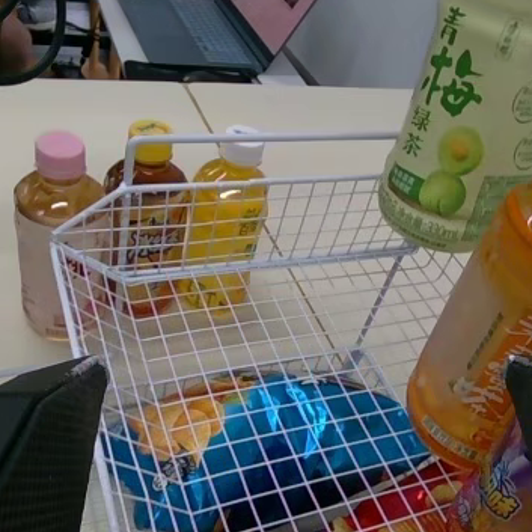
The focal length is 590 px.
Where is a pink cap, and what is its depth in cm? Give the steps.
Position in the image: (59, 149)
Edge pixels: (36, 155), (85, 155)
Span in pixels = 85 - 36 = 49 px
True span ≈ 3.0 cm
Depth = focal length * true span / span in pixels = 590 * 3.0 / 49 = 36.1 cm
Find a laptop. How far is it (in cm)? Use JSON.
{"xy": [237, 29], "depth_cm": 130.4}
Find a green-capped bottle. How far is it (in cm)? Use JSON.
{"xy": [525, 18], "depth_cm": 20.3}
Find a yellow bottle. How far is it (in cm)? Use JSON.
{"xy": [226, 214], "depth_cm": 43.5}
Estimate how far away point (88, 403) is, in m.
0.09
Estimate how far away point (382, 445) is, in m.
0.35
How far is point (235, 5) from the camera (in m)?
1.33
